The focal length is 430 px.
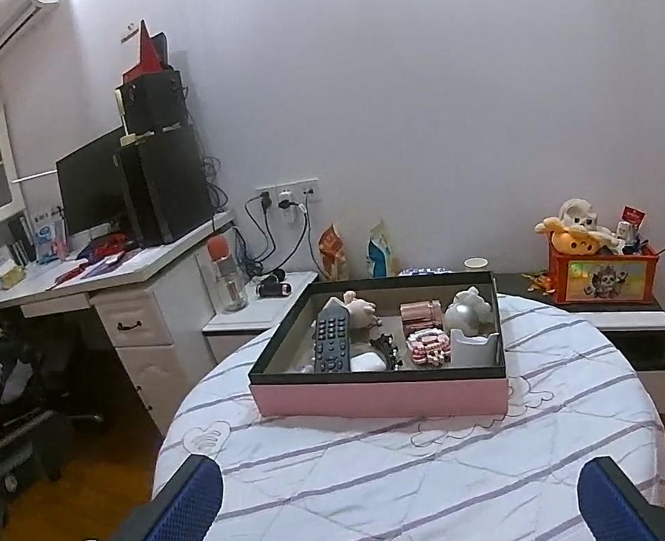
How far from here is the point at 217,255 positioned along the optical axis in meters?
1.376

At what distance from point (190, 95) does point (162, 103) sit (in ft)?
0.718

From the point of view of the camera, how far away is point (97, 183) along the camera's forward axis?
1.585 m

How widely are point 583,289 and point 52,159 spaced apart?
8.050ft

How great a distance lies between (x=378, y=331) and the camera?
0.597 metres

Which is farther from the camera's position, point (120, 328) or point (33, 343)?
point (33, 343)

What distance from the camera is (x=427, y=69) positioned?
1.231m

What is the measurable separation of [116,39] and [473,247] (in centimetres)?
174.7

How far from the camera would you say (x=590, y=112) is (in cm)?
110.5

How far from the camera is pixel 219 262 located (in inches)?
54.61

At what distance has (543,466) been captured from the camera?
1.034 ft

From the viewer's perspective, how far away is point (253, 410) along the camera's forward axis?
0.491 m

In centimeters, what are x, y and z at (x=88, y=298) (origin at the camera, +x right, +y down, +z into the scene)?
(-83.8, 6.2, 128.7)

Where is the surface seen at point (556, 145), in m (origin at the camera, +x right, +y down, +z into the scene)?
(0.691, -0.426, 1.187)

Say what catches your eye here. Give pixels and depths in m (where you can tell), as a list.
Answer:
- pink bracelet [428, 347]
- white case [367, 360]: 0.503 m
- orange toy box [601, 280]: 1.068 m
- white figurine [465, 311]: 0.516 m
- dark remote [332, 343]: 0.522 m
- striped white cloth [405, 501]: 0.322 m

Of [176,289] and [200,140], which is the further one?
[200,140]

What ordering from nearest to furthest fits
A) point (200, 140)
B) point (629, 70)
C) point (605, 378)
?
point (605, 378) → point (629, 70) → point (200, 140)

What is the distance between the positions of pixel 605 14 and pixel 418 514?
1437 mm
